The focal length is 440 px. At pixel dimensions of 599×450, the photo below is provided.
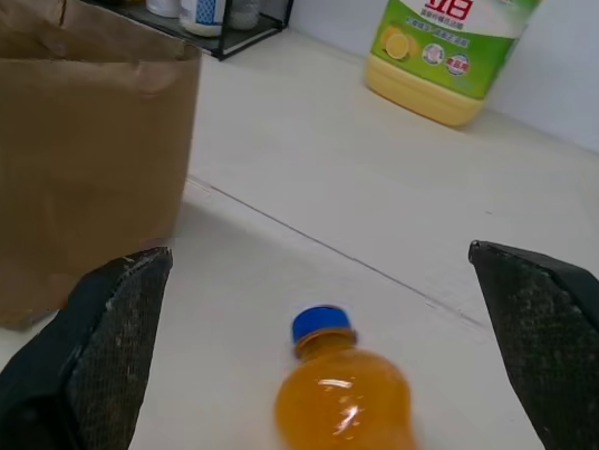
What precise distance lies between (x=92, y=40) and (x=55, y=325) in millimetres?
191

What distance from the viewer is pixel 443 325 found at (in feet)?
0.917

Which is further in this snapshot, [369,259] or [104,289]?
[369,259]

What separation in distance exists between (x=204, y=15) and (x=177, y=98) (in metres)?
0.376

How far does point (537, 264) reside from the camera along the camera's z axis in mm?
82

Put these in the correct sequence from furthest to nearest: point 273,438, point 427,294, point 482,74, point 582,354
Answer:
point 482,74 → point 427,294 → point 273,438 → point 582,354

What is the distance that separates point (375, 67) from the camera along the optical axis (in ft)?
1.744

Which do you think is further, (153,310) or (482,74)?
(482,74)

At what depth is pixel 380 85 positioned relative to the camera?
0.539 m

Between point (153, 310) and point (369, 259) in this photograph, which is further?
point (369, 259)

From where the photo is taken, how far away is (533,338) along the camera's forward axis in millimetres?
80

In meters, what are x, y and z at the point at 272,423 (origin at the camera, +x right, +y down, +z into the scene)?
(-0.012, 0.087, 0.193)

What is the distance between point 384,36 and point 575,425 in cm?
50.6

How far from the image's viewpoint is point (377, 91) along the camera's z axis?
54.9 centimetres

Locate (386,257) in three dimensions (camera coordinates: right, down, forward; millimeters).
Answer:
(61, 23, 316)

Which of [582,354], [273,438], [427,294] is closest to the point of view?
[582,354]

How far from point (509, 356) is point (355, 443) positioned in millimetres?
104

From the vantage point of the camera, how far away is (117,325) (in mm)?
70

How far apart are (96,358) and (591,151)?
68.2 centimetres

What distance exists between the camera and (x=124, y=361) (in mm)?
73

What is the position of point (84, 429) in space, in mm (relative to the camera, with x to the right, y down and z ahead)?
(-30, 28, 59)

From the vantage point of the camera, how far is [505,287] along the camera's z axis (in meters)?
0.090
